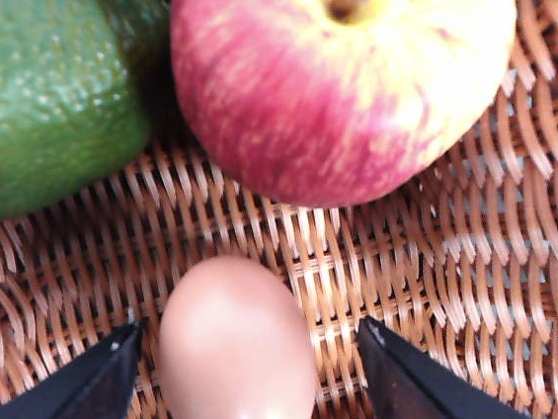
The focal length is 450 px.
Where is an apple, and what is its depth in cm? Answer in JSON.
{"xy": [341, 86], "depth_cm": 7.6}
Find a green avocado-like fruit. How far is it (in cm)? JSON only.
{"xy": [26, 96], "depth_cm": 9.4}
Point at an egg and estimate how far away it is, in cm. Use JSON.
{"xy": [237, 357], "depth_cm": 11.1}
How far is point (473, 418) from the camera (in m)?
0.08
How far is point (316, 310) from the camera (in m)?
0.15
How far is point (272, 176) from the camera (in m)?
0.09
